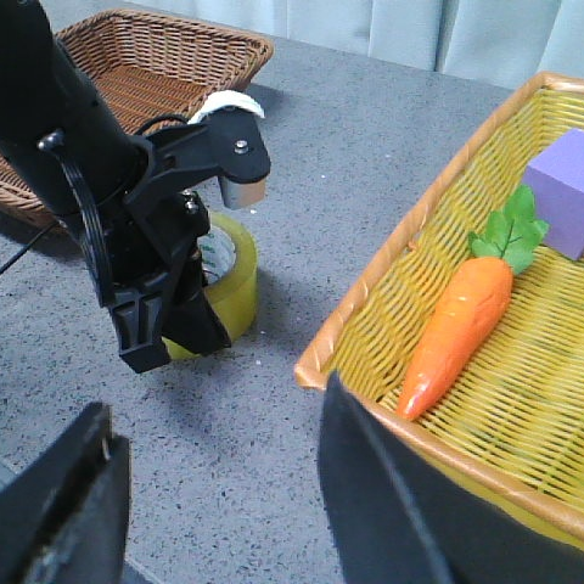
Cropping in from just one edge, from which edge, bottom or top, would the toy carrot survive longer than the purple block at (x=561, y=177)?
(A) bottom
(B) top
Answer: B
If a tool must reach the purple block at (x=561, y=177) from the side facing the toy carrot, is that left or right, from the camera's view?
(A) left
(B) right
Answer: A
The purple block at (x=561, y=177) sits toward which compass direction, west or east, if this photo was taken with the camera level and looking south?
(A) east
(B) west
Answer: B
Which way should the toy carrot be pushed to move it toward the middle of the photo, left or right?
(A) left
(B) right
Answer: A
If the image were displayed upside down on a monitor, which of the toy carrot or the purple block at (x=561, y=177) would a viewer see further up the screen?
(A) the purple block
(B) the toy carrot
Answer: B
